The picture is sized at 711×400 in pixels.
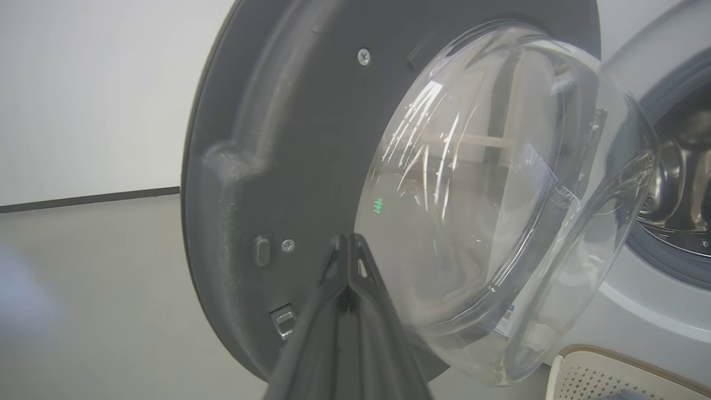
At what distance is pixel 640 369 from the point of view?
0.40 metres

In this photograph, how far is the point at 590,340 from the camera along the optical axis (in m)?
0.45

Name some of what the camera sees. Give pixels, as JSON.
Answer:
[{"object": "glass dome", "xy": [489, 195]}]

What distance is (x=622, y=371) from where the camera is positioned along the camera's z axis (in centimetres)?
41.8

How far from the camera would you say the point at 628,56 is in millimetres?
298

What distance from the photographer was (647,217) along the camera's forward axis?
1.170 ft

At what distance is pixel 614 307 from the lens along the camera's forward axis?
1.348 ft

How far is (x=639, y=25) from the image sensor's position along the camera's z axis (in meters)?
0.28

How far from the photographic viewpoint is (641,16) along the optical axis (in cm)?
28.2
